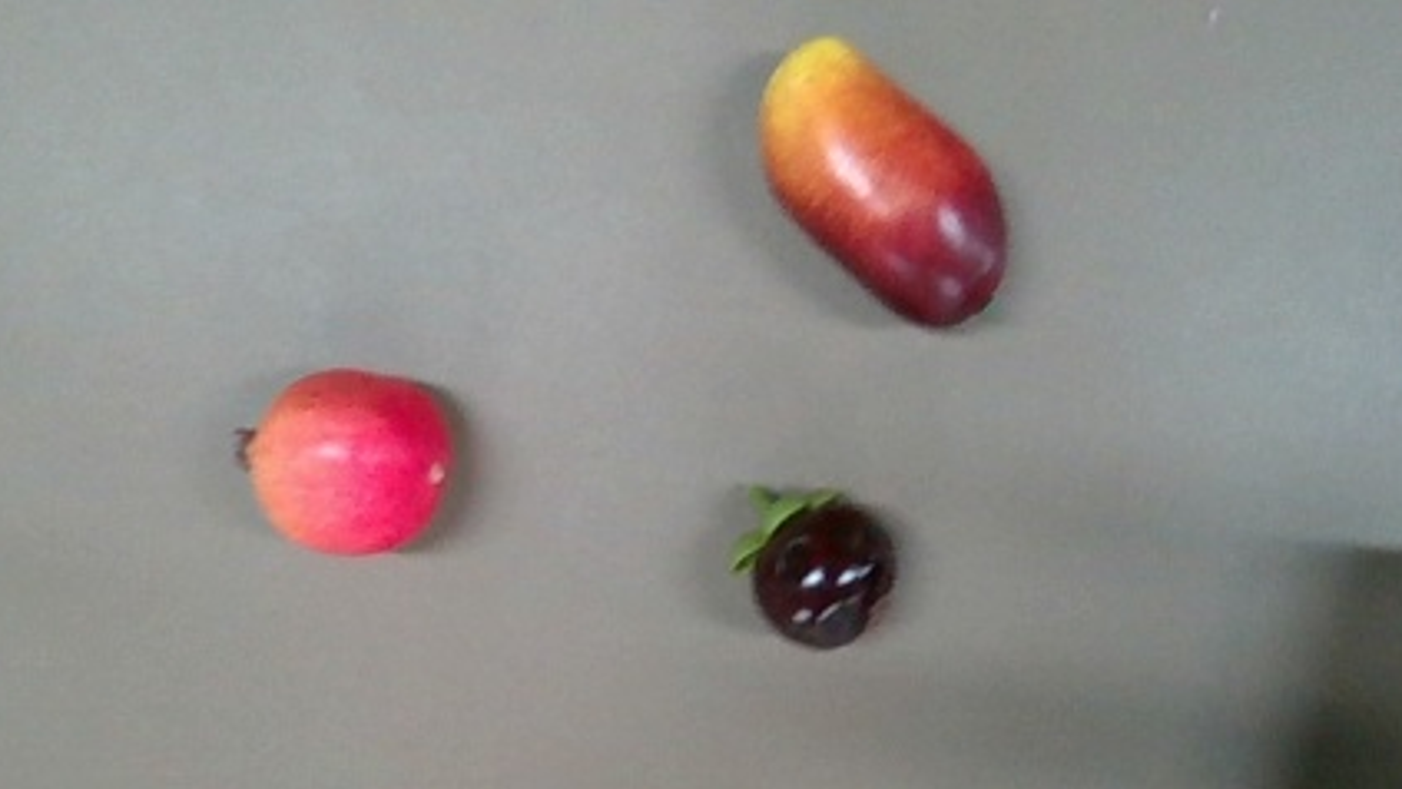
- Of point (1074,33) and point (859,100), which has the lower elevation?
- It's point (1074,33).
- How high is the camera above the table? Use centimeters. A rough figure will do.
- The camera is at 55 cm.
